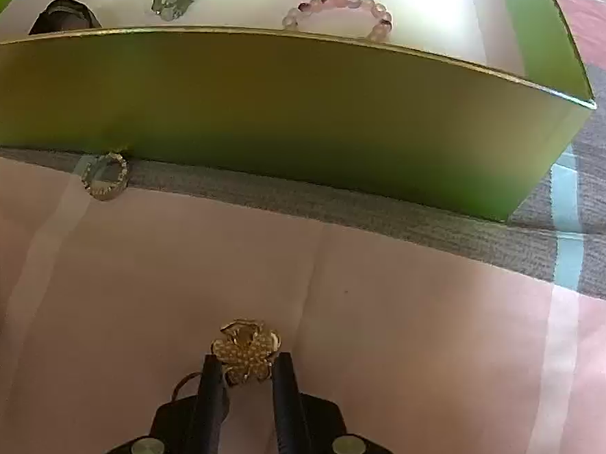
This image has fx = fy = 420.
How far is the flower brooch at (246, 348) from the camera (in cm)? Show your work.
Actual size ~ 2.2 cm
Opposite edges: (232, 322), (264, 380)
Size in the image = sqrt((264 - 232)**2 + (380 - 322)**2) = 66 px
Distance = focal length * actual size / size in the image = 420 * 2.2 / 66 = 14.0 cm
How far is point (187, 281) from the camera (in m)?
0.15
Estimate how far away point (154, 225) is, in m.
0.16
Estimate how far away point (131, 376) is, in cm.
14.2
